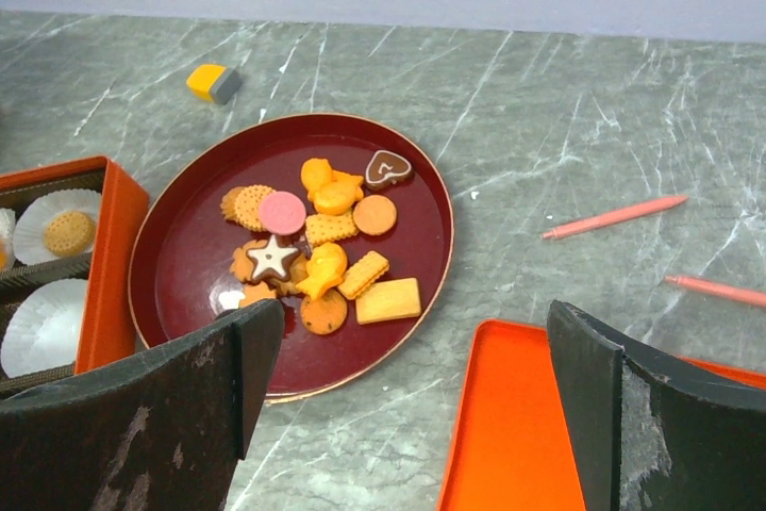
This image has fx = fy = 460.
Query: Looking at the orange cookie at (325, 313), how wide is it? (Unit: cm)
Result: It's about 4.1 centimeters across.
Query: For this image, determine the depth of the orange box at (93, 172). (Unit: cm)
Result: It's 45.4 centimeters away.
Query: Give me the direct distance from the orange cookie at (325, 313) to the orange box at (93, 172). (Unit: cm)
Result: It comes to 28.3 centimeters.
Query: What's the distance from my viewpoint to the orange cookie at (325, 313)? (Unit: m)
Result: Close to 0.400 meters.
